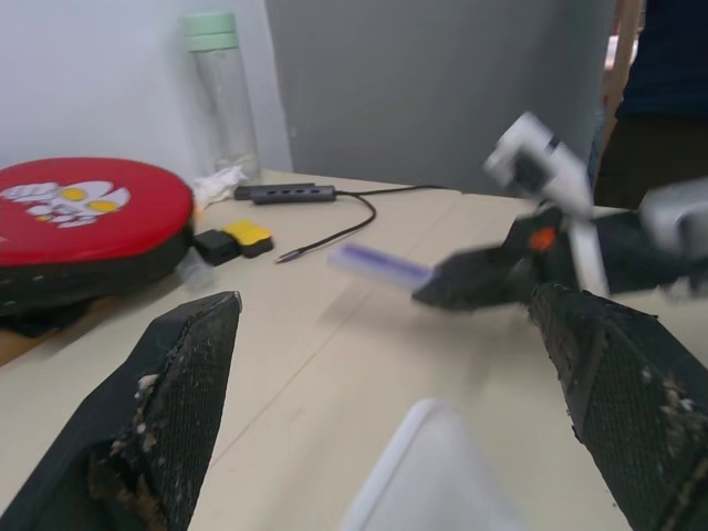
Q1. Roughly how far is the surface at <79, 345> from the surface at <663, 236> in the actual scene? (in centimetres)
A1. 44.6 centimetres

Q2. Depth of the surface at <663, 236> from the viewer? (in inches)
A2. 8.7 inches

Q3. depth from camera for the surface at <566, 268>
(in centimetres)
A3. 23.3 centimetres

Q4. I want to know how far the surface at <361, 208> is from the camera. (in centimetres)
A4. 58.6 centimetres

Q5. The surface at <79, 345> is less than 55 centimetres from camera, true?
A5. yes

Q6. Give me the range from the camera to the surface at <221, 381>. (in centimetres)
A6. 8.7 centimetres

